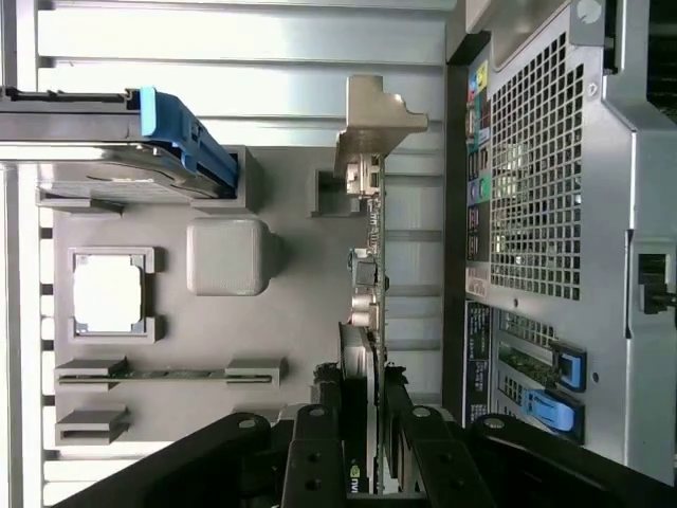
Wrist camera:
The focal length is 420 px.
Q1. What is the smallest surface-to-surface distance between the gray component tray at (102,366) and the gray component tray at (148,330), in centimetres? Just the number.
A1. 1.2

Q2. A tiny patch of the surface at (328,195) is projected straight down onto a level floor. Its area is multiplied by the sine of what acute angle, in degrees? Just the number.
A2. 67

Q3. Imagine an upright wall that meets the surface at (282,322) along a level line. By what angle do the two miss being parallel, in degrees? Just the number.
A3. 88

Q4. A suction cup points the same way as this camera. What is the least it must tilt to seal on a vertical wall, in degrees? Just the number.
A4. 89

